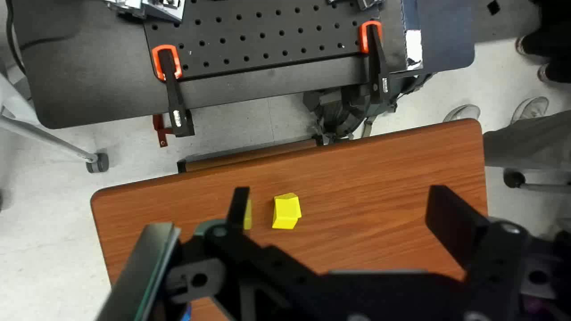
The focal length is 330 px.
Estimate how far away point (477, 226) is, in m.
0.124
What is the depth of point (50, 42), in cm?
38.8
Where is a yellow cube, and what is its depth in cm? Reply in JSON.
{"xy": [286, 210], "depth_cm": 44.3}
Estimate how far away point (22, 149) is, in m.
1.106
